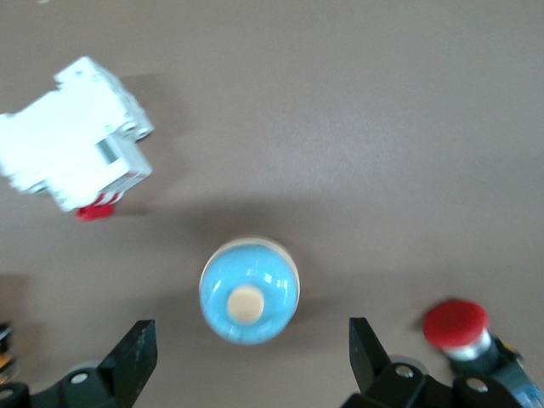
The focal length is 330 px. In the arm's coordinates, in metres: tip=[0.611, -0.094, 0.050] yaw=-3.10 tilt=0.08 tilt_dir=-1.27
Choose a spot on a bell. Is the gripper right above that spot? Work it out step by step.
Bell: pixel (248, 291)
Where the gripper would land: (255, 310)
Error right in the image ≈ -0.004 m
Error up in the image ≈ 0.011 m
Image right, in the arm's axes = (cos(yaw), sin(yaw)) = (cos(-3.10), sin(-3.10)) = (-0.999, -0.042)
Image up, in the arm's axes = (-sin(yaw), cos(yaw)) = (0.042, -0.999)
Move = error right × image right + error up × image up = -0.004 × (-0.999, -0.042) + 0.011 × (0.042, -0.999) = (0.004, -0.011) m
Goal = tip + move = (0.611, -0.094) + (0.004, -0.011) = (0.615, -0.105) m
Length of the move = √(0.004² + (-0.011)²) = 0.012 m
Lined up (within 0.02 m)? 0.012 < 0.02, so yes
